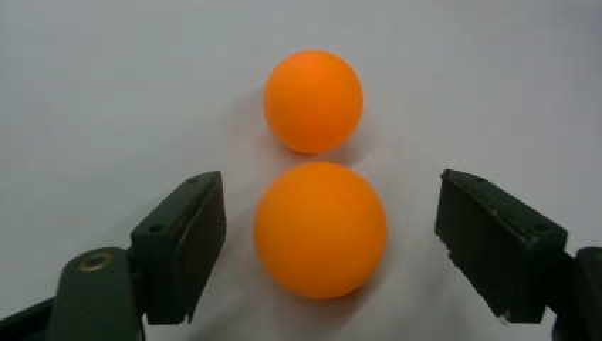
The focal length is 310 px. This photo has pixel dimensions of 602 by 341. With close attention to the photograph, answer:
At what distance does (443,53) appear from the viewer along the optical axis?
19.0cm

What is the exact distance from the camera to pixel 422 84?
0.17 m

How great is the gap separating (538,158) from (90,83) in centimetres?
22.1

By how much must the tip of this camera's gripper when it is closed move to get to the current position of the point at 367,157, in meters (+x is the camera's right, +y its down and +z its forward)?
(0.020, -0.014, 0.026)

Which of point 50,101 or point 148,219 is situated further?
point 50,101

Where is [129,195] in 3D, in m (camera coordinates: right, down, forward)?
(-0.066, 0.009, 0.117)

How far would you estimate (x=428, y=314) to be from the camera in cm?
10.6

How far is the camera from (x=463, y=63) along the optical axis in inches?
7.37

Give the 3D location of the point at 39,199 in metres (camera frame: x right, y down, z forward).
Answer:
(-0.096, 0.011, 0.112)

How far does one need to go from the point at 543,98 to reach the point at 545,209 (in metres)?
0.08

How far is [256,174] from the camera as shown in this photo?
129 mm

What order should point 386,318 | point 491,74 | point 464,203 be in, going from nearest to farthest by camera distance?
point 464,203 → point 386,318 → point 491,74

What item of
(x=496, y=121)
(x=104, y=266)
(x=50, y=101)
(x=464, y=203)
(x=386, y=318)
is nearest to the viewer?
(x=104, y=266)

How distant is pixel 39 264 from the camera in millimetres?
101

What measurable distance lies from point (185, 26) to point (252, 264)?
0.14 meters

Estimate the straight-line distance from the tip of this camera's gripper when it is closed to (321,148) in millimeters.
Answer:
17

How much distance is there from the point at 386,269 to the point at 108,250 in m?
0.09

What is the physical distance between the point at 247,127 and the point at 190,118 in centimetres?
2.6

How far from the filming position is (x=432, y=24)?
0.676 ft

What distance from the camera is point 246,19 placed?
186mm

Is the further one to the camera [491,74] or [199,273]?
[491,74]

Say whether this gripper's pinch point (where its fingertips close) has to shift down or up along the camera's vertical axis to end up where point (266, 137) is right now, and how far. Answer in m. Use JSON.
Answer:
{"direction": "up", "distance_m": 0.023}

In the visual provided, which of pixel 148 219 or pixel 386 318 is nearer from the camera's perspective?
pixel 148 219

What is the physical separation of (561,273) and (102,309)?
86 millimetres

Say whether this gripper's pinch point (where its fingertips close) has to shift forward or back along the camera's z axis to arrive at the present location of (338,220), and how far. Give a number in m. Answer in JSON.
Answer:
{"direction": "back", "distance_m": 0.034}

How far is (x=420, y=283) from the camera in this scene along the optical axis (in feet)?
0.37

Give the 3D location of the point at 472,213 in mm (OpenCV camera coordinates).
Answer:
(44, 11, 79)
